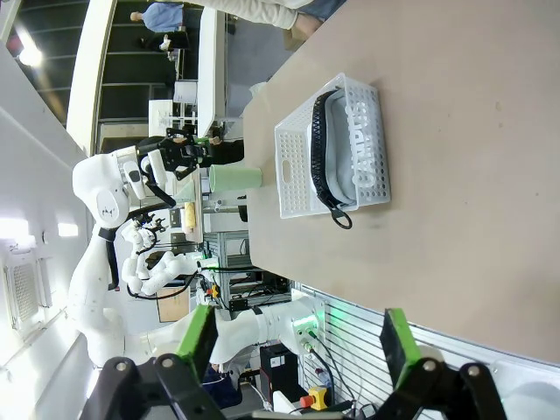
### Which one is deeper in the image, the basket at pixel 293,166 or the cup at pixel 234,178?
The cup is the farther one.

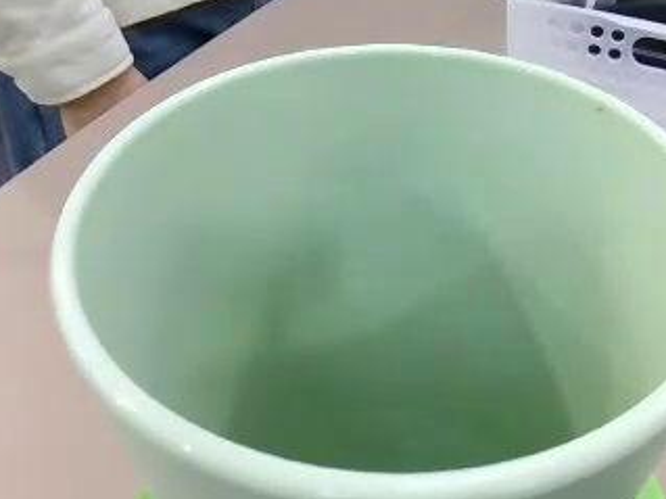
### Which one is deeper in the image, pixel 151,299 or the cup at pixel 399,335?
The cup at pixel 399,335 is the farther one.

